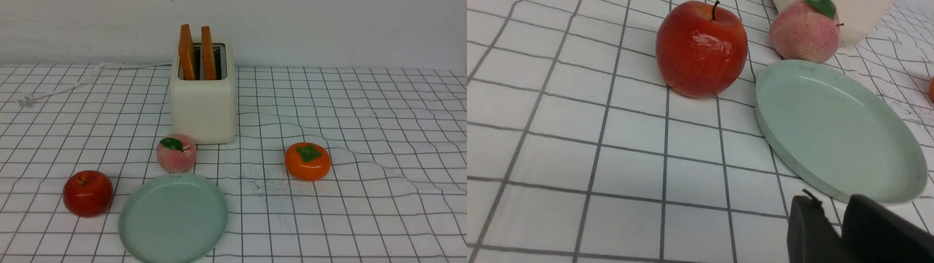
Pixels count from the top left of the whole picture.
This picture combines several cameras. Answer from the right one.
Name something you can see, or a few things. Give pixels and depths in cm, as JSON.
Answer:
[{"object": "mint-green plate", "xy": [832, 120], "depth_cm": 34.8}]

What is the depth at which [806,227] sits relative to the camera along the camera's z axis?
0.09 m

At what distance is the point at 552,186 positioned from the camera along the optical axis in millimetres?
197

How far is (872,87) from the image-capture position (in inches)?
17.13

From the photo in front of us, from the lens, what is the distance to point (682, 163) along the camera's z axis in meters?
0.25

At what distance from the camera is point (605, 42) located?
30.6 cm

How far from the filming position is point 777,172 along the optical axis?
0.27 metres

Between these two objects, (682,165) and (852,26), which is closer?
(682,165)

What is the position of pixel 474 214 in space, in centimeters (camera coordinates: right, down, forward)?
(-11.8, 4.1, 17.1)

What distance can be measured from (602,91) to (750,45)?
0.666 feet

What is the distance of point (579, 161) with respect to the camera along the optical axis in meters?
0.21

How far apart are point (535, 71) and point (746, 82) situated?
0.19 metres

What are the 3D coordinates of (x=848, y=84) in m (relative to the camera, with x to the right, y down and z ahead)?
(0.168, -0.059, 0.382)

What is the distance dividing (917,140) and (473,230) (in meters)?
0.43

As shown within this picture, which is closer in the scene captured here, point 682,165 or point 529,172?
point 529,172

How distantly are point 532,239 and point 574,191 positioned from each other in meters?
0.04

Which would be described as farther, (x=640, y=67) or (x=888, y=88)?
(x=888, y=88)

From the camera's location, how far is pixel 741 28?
0.27m
